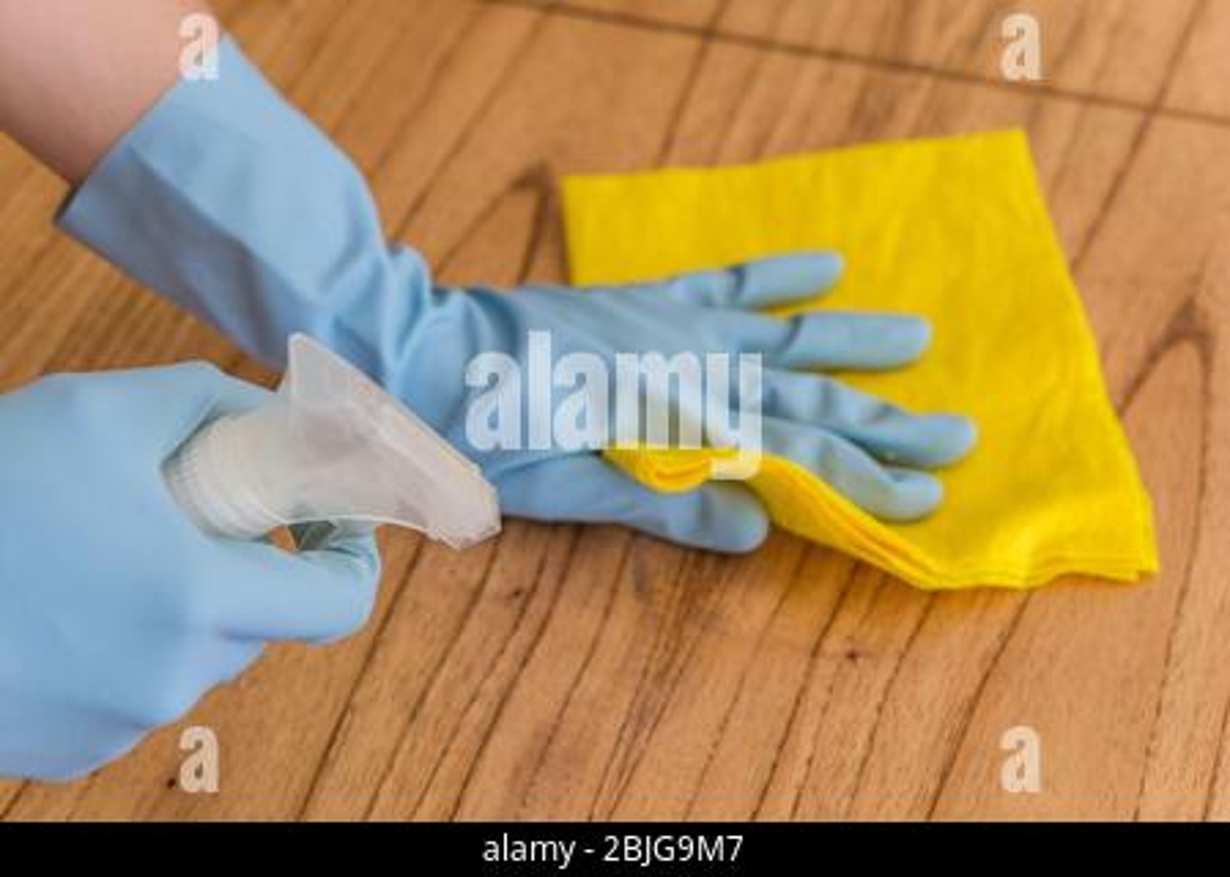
dist the blue rubber glove at <415, 338> to the spray nozzle at <330, 461>: 19.7 centimetres
camera-nearest of the spray nozzle at <330, 461> and point <439, 401>: The spray nozzle at <330, 461>
the yellow microfiber cloth at <973, 363> z-depth: 85.7 centimetres
